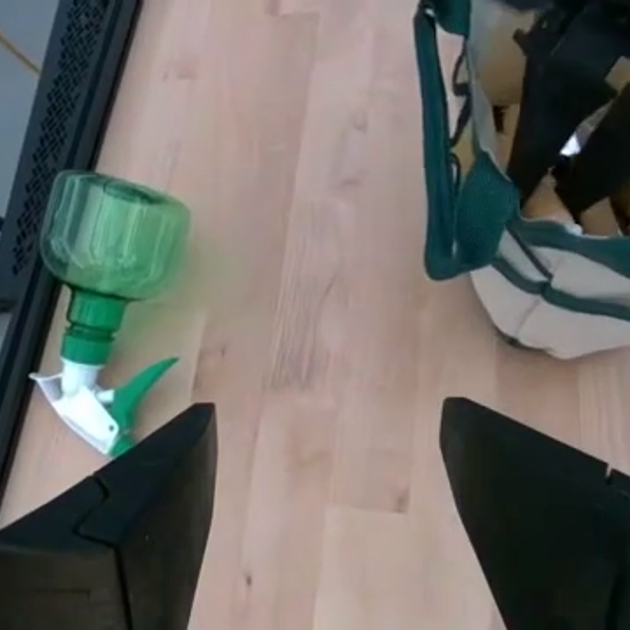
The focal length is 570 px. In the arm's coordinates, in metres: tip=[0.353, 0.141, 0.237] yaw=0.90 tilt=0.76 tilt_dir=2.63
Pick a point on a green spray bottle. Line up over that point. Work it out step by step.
Green spray bottle: pixel (118, 224)
Where the gripper would land: (355, 515)
Offset right in the image ≈ -0.127 m
Offset up in the image ≈ 0.161 m
Image right, in the arm's axes = (cos(yaw), sin(yaw)) = (cos(0.90), sin(0.90)) = (0.622, 0.783)
Image up, in the arm's axes = (-sin(yaw), cos(yaw)) = (-0.783, 0.622)
Move = offset right * image right + offset up * image up = -0.127 * (0.622, 0.783) + 0.161 * (-0.783, 0.622) = (-0.205, 0.001) m
Target = tip + move = (0.353, 0.141) + (-0.205, 0.001) = (0.148, 0.142) m
Length of the move = sqrt((-0.205)^2 + 0.001^2) = 0.205 m
Lined up before the move (within 0.02 m)? 0.205 >= 0.02, so no
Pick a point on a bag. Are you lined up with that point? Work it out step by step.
Bag: pixel (588, 289)
Where the gripper would land: (355, 515)
Offset right in the image ≈ 0.103 m
Offset up in the image ≈ 0.075 m
Image right, in the arm's axes = (cos(yaw), sin(yaw)) = (cos(0.90), sin(0.90)) = (0.622, 0.783)
Image up, in the arm's axes = (-sin(yaw), cos(yaw)) = (-0.783, 0.622)
Move = offset right * image right + offset up * image up = 0.103 * (0.622, 0.783) + 0.075 * (-0.783, 0.622) = (0.005, 0.127) m
Target = tip + move = (0.353, 0.141) + (0.005, 0.127) = (0.358, 0.268) m
Length of the move = sqrt(0.005^2 + 0.127^2) = 0.127 m
Lined up (within 0.02 m)? 0.127 >= 0.02, so no
